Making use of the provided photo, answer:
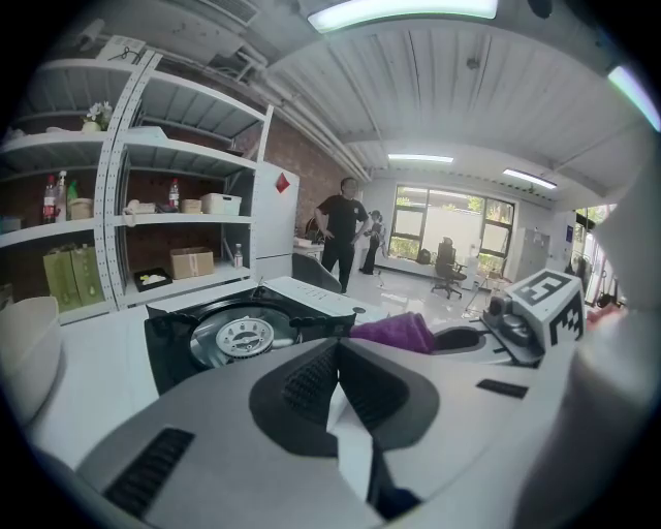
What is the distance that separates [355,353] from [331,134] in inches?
114.75

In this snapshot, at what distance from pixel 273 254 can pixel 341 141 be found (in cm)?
275.3

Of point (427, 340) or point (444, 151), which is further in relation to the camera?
point (444, 151)

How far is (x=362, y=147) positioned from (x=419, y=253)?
10.359 feet

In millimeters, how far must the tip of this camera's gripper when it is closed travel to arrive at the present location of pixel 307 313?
130

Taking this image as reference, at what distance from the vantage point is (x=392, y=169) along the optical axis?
3.98 m

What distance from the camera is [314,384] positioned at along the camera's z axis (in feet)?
0.26

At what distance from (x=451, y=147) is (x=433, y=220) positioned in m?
2.09

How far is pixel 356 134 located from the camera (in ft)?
8.17

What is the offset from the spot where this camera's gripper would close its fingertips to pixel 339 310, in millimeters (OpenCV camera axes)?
(2, 22, 138)

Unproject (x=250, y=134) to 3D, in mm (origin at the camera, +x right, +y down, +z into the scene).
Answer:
(-996, -1559, 1430)

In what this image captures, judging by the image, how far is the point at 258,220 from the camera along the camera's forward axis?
123.7 centimetres

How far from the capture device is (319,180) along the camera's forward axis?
9.272 feet

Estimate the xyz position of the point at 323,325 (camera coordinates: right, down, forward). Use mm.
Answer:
(-12, 78, 189)

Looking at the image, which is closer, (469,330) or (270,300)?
(469,330)

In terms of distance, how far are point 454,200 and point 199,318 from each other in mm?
5172

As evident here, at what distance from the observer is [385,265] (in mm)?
4538

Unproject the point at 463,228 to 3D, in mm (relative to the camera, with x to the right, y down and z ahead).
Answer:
(3569, -970, 3518)

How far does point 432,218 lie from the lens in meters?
3.90

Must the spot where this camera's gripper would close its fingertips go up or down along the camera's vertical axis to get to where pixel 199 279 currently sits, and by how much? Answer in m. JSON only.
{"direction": "down", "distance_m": 0.051}

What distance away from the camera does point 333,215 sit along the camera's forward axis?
191.2 centimetres

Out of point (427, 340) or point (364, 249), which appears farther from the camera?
point (364, 249)

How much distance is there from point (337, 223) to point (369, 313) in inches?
69.83

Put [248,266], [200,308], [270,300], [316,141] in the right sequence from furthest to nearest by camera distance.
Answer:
[316,141] → [248,266] → [270,300] → [200,308]

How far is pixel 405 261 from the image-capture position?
4.27 metres

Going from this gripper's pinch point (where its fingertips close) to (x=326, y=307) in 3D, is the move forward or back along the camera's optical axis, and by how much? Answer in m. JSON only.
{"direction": "forward", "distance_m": 0.143}

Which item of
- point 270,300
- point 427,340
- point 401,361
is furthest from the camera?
point 270,300
